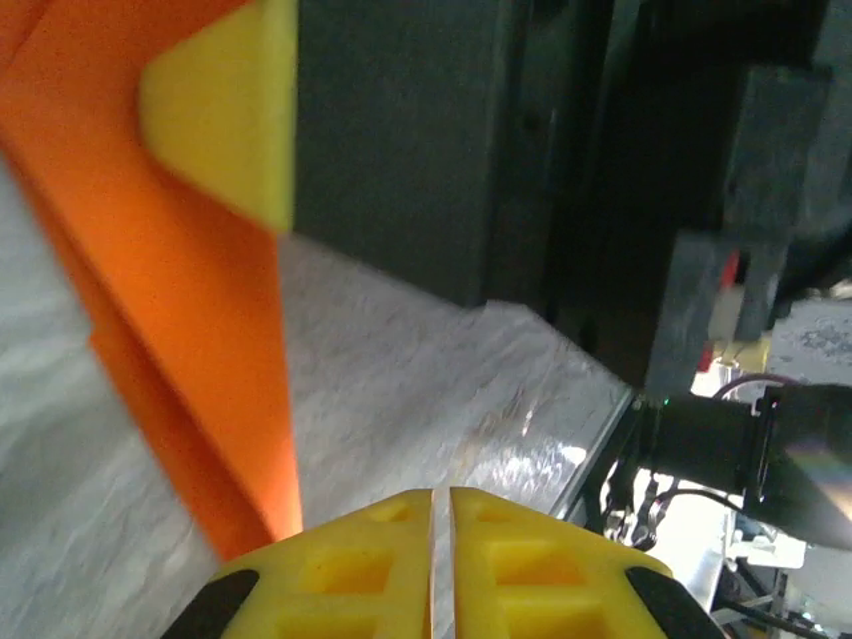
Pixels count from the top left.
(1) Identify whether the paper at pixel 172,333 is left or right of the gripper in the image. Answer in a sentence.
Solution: The paper at pixel 172,333 is positioned to the gripper's left.
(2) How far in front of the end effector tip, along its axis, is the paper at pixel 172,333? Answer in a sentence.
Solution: The gripper's remaining advance to be level with the paper at pixel 172,333 is 26 mm.
